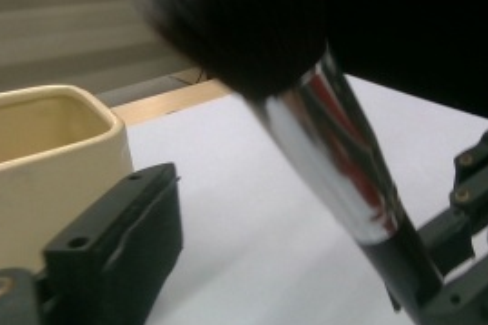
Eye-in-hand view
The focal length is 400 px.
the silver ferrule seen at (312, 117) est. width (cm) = 1.8
